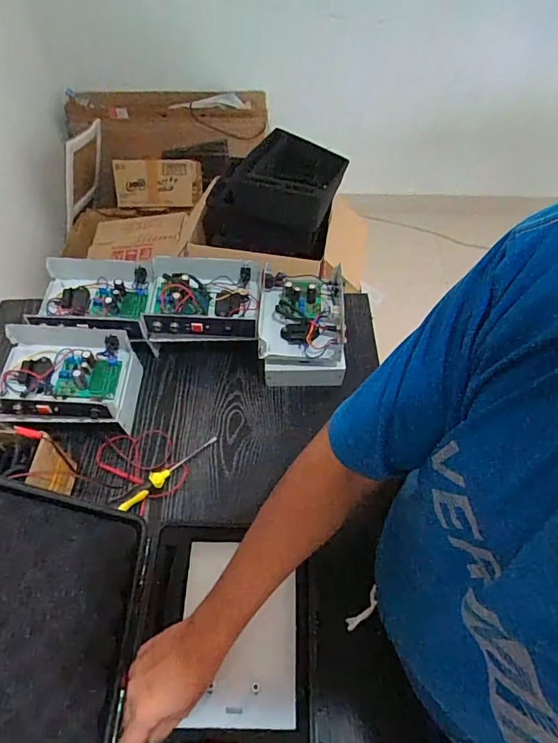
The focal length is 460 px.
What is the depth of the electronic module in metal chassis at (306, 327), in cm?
86.5
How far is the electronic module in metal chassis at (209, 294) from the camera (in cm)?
86.4
